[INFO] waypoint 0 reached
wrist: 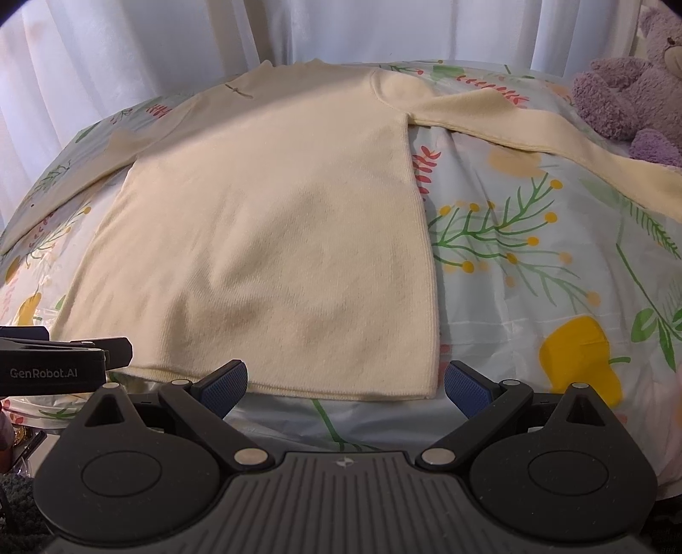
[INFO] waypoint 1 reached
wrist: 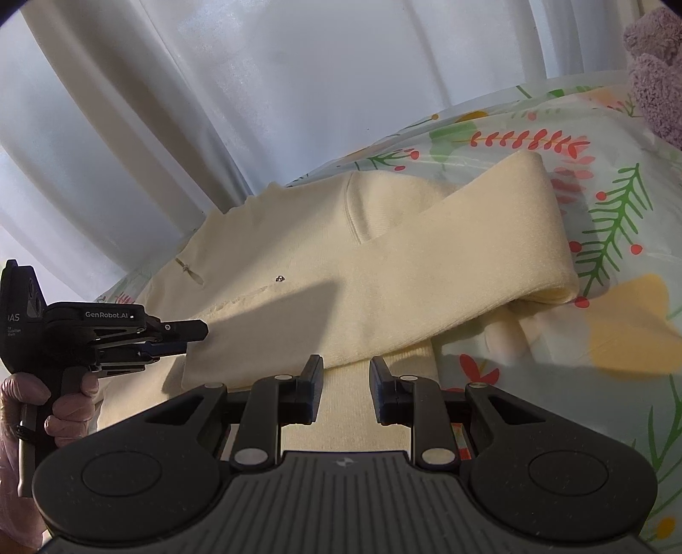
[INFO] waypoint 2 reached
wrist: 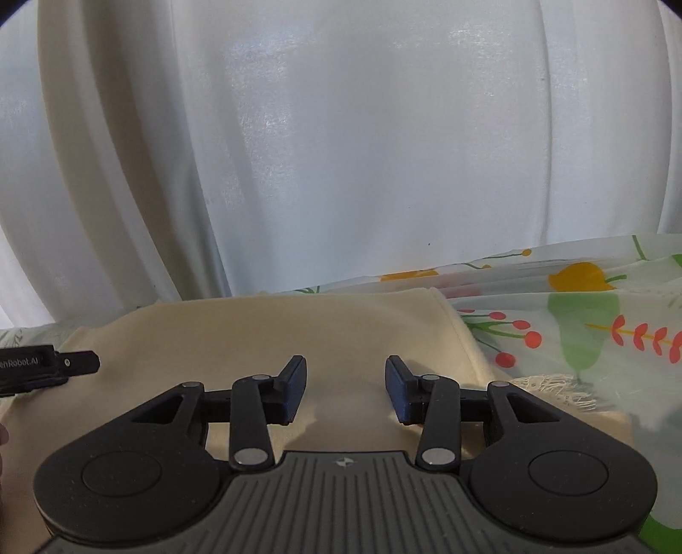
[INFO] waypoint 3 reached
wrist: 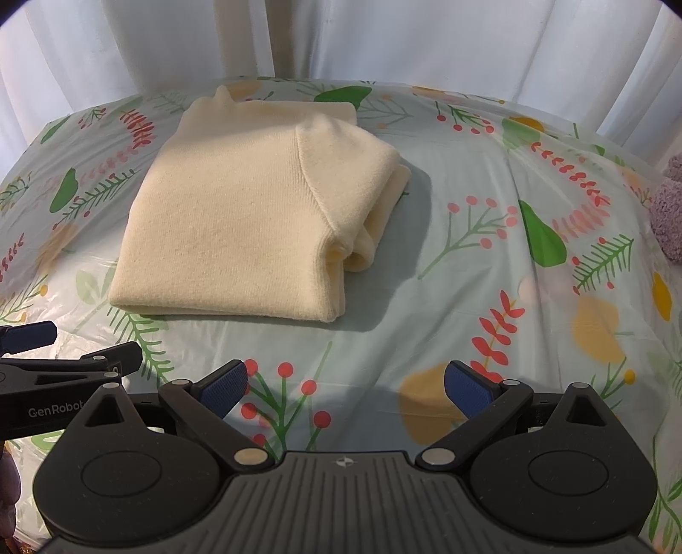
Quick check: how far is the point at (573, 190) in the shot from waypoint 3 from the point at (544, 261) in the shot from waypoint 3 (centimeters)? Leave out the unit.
13.6

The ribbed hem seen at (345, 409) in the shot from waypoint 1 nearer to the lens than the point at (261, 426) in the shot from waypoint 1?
no

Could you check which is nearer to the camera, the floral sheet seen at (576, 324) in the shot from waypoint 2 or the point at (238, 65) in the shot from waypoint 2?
floral sheet seen at (576, 324) in the shot from waypoint 2

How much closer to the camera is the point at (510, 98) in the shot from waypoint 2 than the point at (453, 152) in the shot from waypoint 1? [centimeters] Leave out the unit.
8.3

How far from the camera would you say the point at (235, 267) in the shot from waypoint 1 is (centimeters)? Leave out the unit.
32.8

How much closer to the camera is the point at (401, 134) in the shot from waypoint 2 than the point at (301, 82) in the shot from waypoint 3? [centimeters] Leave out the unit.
13.3

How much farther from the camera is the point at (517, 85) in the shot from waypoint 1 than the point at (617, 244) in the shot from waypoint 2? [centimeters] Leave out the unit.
10.3

